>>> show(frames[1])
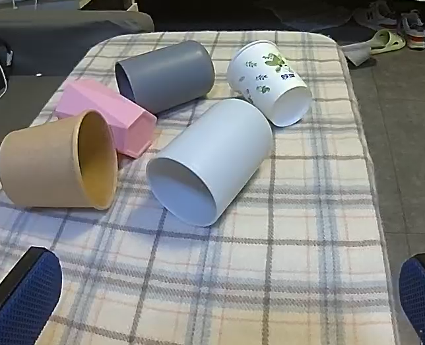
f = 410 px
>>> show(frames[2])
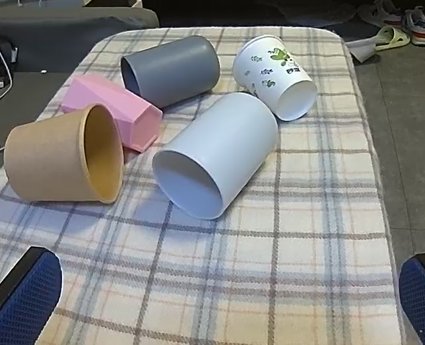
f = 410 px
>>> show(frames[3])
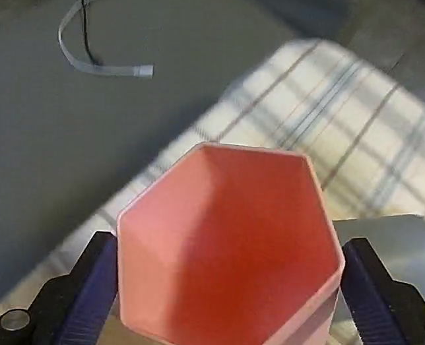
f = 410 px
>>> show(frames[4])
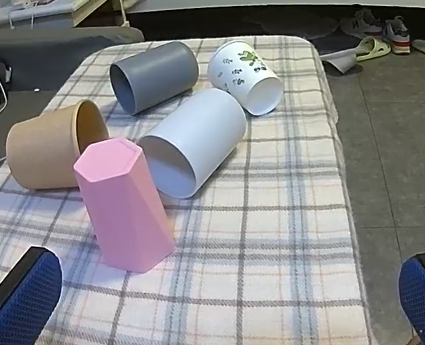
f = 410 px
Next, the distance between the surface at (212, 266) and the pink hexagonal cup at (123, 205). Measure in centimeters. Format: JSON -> {"answer_cm": 8.8}
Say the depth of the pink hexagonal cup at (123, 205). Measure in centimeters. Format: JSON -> {"answer_cm": 28.6}
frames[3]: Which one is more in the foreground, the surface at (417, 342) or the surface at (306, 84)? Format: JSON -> {"answer": "surface at (417, 342)"}
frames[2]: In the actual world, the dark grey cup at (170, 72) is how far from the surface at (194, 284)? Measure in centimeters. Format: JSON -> {"answer_cm": 24.0}
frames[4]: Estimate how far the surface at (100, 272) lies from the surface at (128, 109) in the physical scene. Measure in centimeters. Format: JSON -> {"answer_cm": 25.5}
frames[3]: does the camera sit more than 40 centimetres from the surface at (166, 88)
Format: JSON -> {"answer": true}
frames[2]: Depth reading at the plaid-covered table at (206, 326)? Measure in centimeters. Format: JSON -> {"answer_cm": 27.0}
